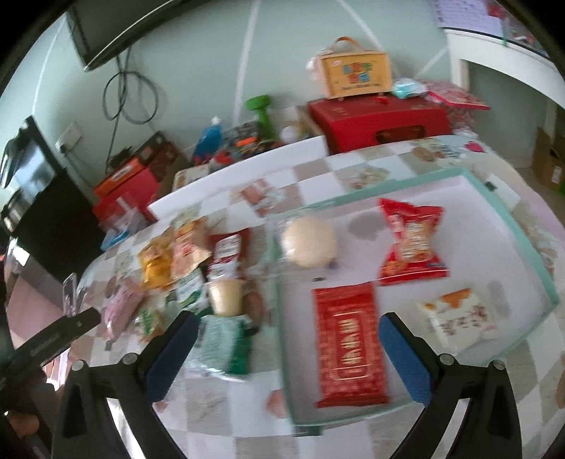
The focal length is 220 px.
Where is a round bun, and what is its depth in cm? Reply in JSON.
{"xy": [309, 242], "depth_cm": 21.1}
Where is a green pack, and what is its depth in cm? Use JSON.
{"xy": [224, 344], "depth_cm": 18.4}
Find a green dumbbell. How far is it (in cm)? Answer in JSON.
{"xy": [263, 115], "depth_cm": 53.5}
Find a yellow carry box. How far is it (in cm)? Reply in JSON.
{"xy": [357, 72], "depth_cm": 41.2}
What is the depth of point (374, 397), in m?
0.132
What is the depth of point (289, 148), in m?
0.376
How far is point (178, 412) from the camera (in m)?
0.168
